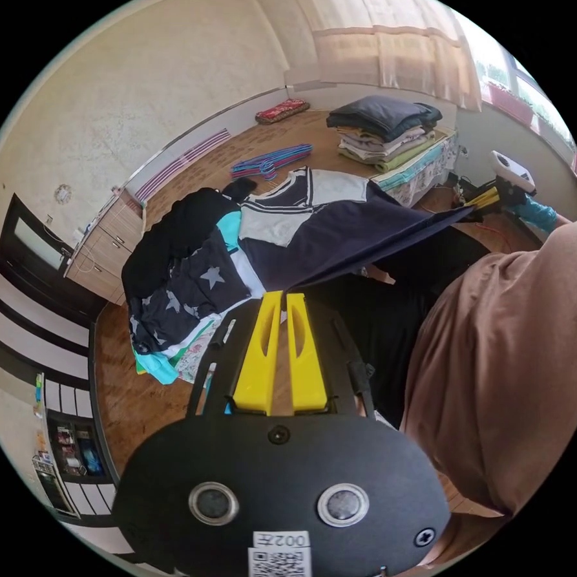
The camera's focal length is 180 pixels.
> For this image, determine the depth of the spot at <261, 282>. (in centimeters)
57.1 centimeters
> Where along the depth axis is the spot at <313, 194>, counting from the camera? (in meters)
0.686 meters
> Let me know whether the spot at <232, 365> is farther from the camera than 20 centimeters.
no
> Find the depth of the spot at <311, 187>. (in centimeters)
71.6 centimeters
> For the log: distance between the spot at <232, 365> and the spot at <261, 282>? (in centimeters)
50.6 centimeters
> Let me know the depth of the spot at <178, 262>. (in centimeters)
60.5 centimeters
